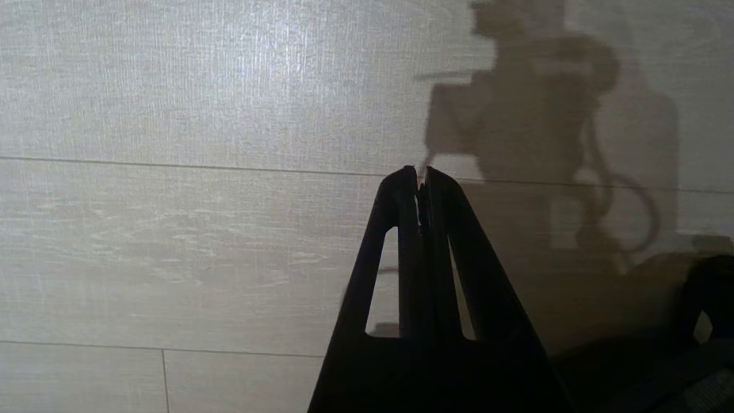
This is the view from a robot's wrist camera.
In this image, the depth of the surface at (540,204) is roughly 482 mm.
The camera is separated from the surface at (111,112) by 461 mm.
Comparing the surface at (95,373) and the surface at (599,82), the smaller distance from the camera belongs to the surface at (599,82).
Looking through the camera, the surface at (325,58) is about 444 mm away.
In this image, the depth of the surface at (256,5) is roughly 431 mm.
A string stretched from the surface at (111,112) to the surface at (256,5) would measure 162 mm.
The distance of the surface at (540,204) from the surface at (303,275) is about 236 mm.
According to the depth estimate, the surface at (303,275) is 508 mm from the camera.
